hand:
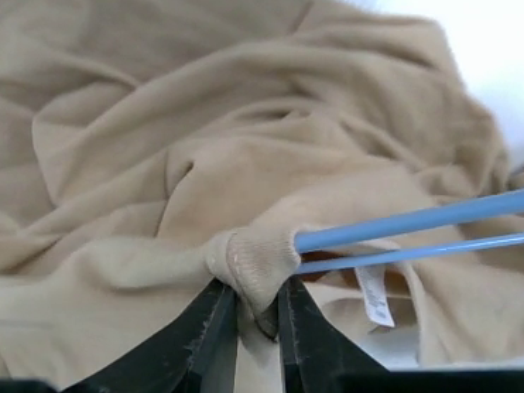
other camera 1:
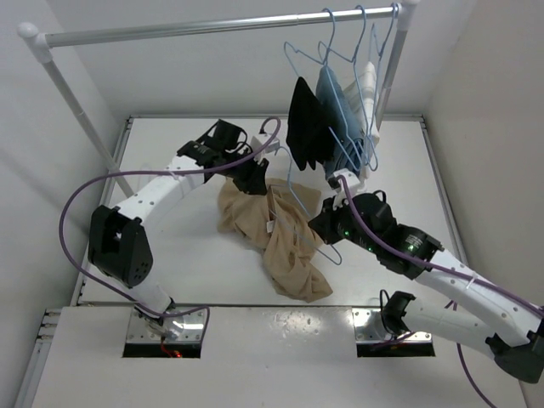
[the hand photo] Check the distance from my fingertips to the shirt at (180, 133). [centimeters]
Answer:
15.3
